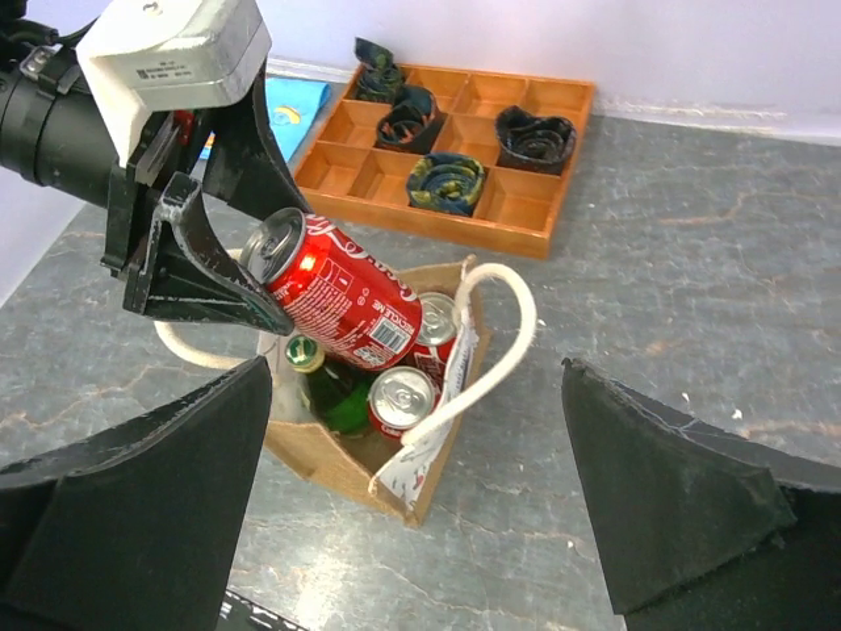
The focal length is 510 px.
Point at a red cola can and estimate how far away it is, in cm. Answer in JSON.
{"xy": [343, 299], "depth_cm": 29.3}
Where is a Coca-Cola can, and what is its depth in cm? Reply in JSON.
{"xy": [404, 393], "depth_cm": 43.1}
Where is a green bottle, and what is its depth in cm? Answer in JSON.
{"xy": [334, 393], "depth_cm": 43.1}
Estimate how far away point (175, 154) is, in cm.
22.8
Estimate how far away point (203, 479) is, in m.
0.102
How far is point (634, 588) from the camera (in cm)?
10.0
